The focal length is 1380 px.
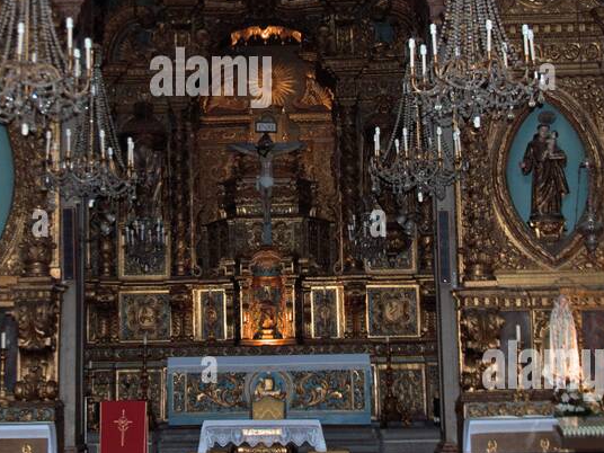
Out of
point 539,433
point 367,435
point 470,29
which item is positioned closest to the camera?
point 470,29

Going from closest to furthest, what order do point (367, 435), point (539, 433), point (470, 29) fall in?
point (470, 29), point (539, 433), point (367, 435)

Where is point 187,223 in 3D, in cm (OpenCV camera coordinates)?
(-157, -4, 1893)

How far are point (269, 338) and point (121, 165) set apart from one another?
3.28m

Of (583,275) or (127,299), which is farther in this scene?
(127,299)

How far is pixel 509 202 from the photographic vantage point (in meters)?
14.2

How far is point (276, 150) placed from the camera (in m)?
19.3

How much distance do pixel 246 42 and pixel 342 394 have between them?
531cm

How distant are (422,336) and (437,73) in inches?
360

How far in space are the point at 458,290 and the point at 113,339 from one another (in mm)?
6244

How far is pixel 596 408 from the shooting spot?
12.7 meters

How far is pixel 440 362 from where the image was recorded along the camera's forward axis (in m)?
14.5

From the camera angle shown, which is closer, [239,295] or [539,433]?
[539,433]

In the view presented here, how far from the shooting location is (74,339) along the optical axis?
14031 millimetres

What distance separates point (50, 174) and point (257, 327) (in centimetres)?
680

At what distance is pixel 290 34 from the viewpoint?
1953 cm

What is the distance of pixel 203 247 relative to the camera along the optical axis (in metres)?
19.0

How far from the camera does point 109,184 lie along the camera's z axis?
1208cm

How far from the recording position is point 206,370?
1744 cm

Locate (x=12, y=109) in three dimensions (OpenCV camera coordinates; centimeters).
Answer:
(-201, -81, 950)

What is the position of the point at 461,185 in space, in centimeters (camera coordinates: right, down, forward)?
(160, -42, 1411)

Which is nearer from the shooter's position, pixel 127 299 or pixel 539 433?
pixel 539 433

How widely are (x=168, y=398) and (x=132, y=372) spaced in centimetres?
119
